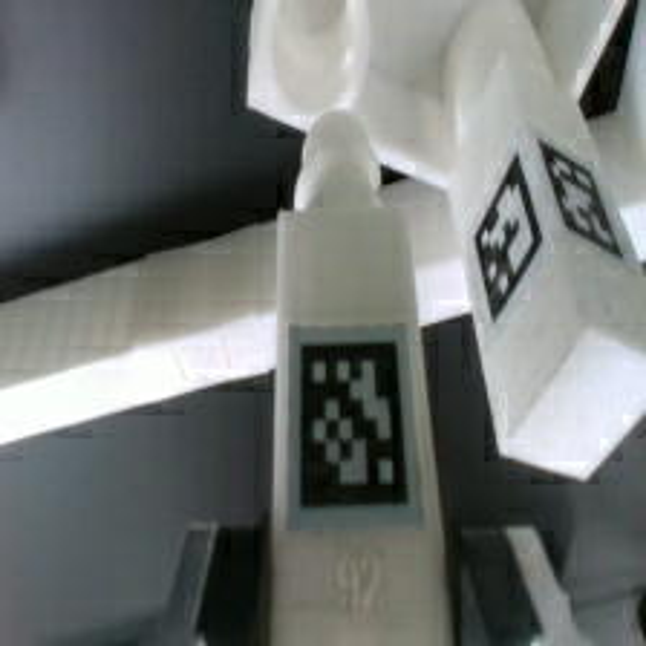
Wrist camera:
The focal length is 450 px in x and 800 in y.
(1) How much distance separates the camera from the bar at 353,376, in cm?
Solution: ~8.0 cm
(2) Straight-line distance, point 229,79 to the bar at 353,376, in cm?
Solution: ~11.2 cm
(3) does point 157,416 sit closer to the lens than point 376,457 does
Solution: no
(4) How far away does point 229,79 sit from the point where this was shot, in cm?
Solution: ~16.8 cm
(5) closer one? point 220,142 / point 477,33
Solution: point 477,33
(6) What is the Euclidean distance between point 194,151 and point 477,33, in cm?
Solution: ~10.8 cm
